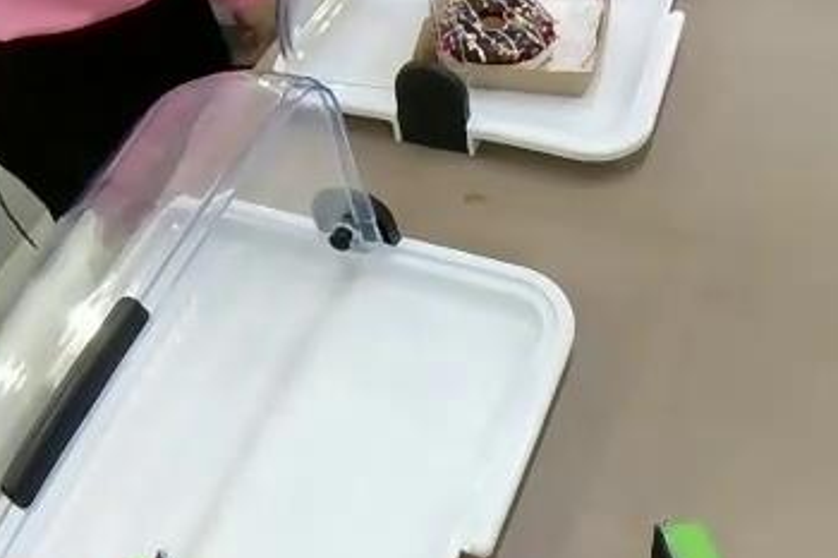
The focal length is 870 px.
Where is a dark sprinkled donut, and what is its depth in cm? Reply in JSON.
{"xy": [494, 22], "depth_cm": 65.5}
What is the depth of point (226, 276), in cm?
59.2
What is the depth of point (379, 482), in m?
0.49
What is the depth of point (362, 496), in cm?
48.4
